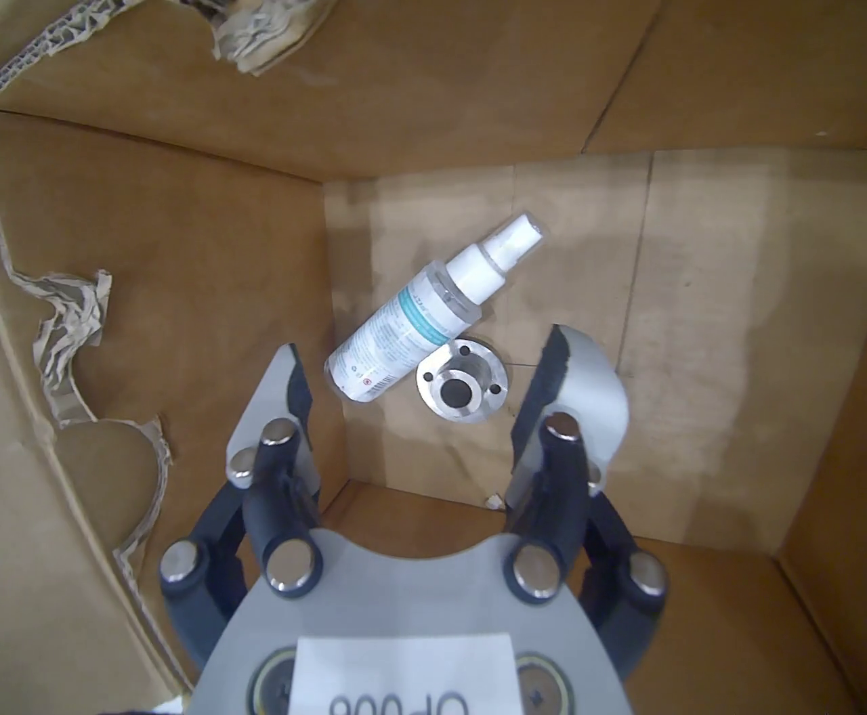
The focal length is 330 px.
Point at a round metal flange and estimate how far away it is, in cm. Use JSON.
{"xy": [462, 380], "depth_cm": 18.4}
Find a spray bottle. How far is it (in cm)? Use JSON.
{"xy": [437, 304], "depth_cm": 16.8}
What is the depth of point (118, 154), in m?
0.100
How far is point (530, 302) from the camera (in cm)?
17.6
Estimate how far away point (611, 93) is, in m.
0.091
